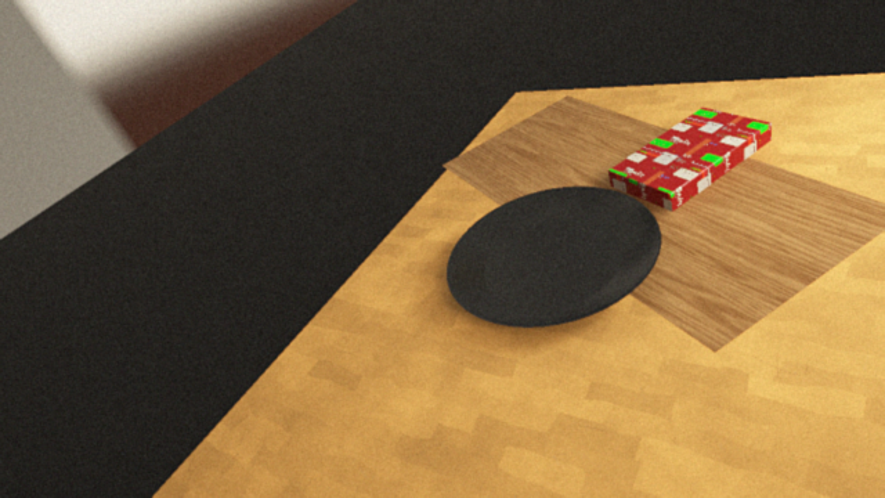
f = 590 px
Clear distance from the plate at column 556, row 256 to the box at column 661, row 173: 0.02m
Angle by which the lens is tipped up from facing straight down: 55 degrees
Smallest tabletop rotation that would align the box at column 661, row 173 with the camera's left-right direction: 32 degrees
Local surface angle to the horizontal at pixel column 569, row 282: 0 degrees
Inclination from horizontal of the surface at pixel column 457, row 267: 27 degrees
